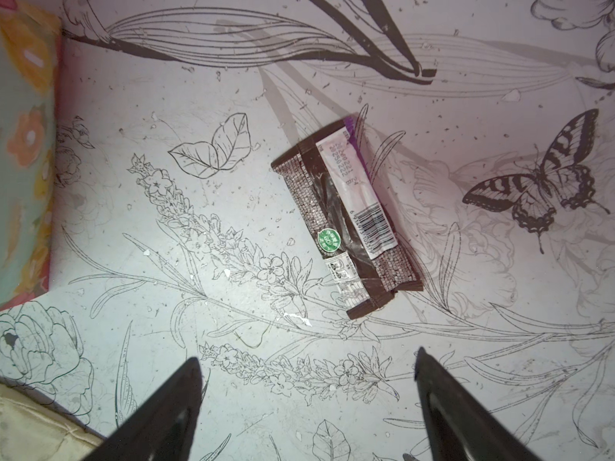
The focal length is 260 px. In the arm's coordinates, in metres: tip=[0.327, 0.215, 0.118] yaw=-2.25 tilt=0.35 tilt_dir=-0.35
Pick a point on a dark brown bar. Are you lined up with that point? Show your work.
Dark brown bar: pixel (343, 218)
Where the gripper would land: (320, 273)
Offset right in the image ≈ 0.016 m
Offset up in the image ≈ 0.042 m
Image right, in the arm's axes = (cos(yaw), sin(yaw)) = (cos(-2.25), sin(-2.25)) = (-0.628, -0.778)
Image up, in the arm's axes = (-sin(yaw), cos(yaw)) = (0.778, -0.628)
Move = offset right × image right + offset up × image up = 0.016 × (-0.628, -0.778) + 0.042 × (0.778, -0.628) = (0.023, -0.039) m
Goal = tip + move = (0.327, 0.215) + (0.023, -0.039) = (0.350, 0.176) m
Distance to move = √(0.023² + (-0.039)²) = 0.045 m
Lined up (within 0.02 m)? 0.045 ≥ 0.02, so no
